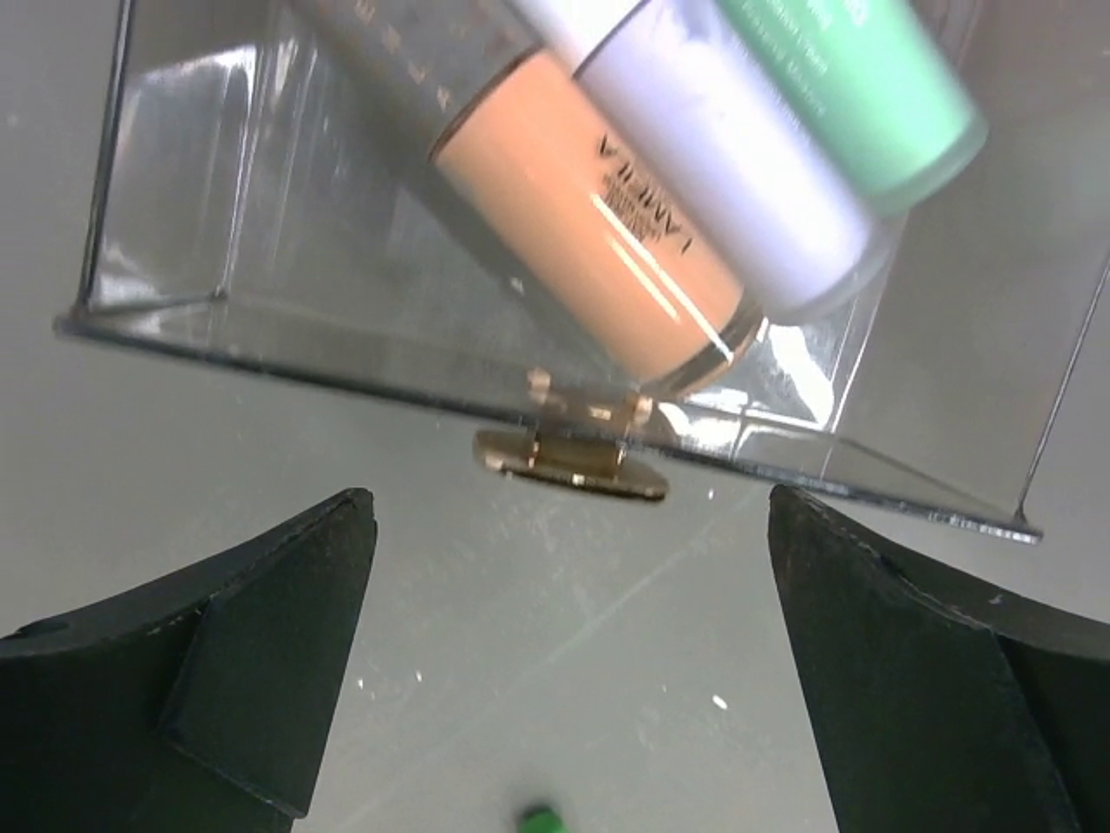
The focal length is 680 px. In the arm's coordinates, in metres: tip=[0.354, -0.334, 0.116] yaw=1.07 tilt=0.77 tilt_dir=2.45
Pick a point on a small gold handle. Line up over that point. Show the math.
Small gold handle: pixel (573, 460)
Going straight down, the gripper lands at: (524, 439)
Error right in the image ≈ -0.003 m
Error up in the image ≈ 0.013 m (measured in the arm's xy plane; from this camera angle, the point appears below the landing spot)
Image right, in the arm's axes = (cos(yaw), sin(yaw)) = (cos(1.07), sin(1.07)) = (0.480, 0.877)
Image up, in the arm's axes = (-sin(yaw), cos(yaw)) = (-0.877, 0.480)
Move = error right × image right + error up × image up = -0.003 × (0.480, 0.877) + 0.013 × (-0.877, 0.480) = (-0.013, 0.004) m
Target = tip + move = (0.354, -0.334) + (-0.013, 0.004) = (0.341, -0.330) m
Distance to move = √((-0.013)² + 0.004²) = 0.014 m
Already lined up (within 0.02 m)? 0.014 < 0.02, so yes
